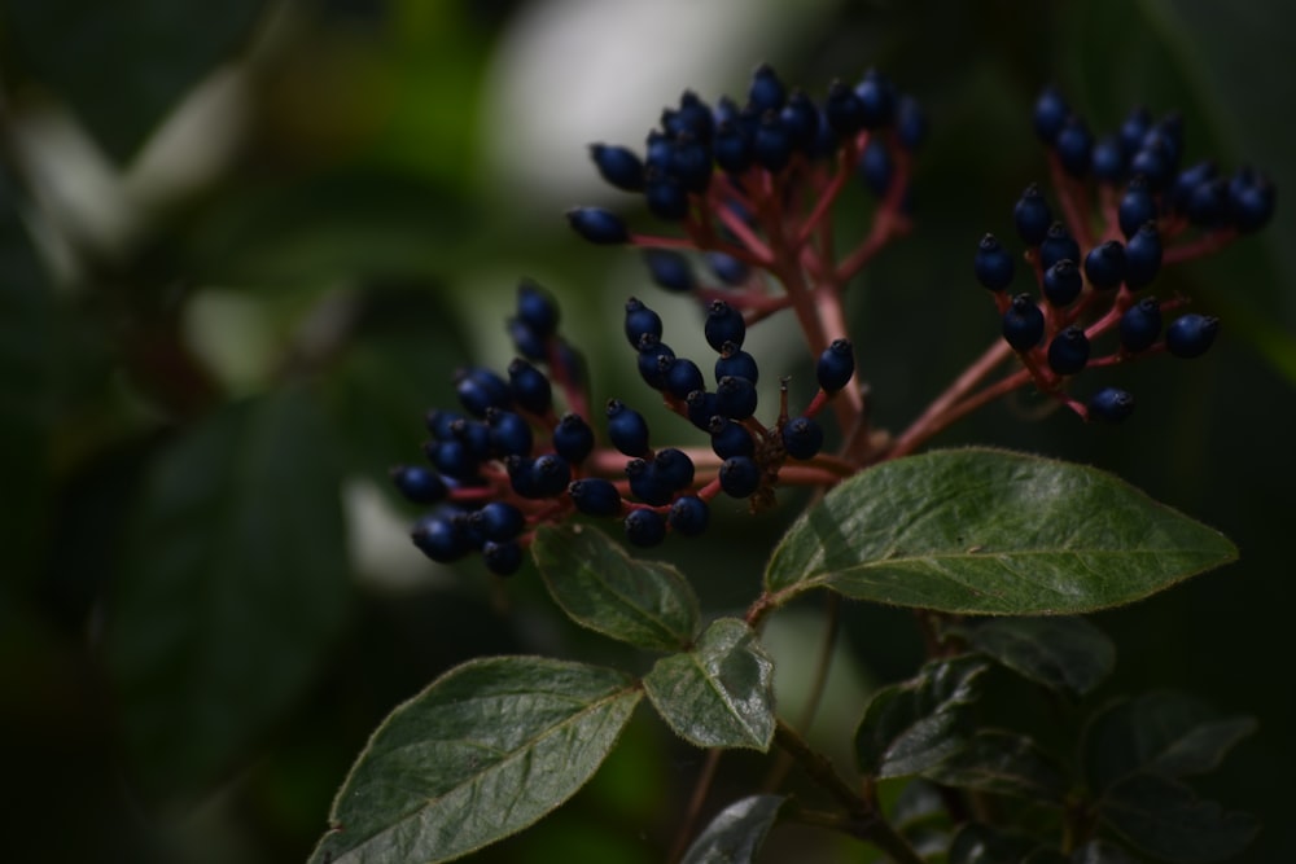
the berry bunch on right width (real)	1.8 inches.
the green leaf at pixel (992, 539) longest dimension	2.4 inches.
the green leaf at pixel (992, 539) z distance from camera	12.7 inches.
